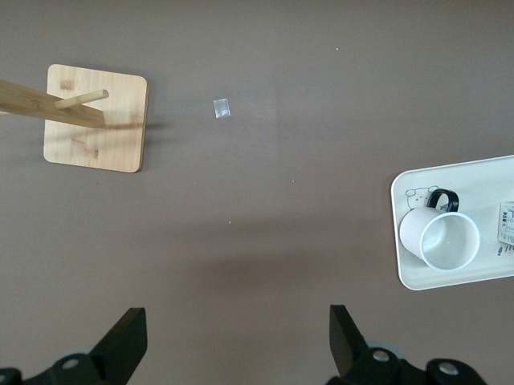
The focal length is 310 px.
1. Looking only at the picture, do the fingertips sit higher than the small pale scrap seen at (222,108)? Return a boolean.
false
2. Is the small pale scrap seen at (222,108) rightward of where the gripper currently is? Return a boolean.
false
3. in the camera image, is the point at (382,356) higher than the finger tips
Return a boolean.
false
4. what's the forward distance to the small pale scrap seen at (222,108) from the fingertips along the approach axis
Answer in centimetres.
about 37.5 centimeters
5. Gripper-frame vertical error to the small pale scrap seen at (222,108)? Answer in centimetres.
up: 17.7 centimeters
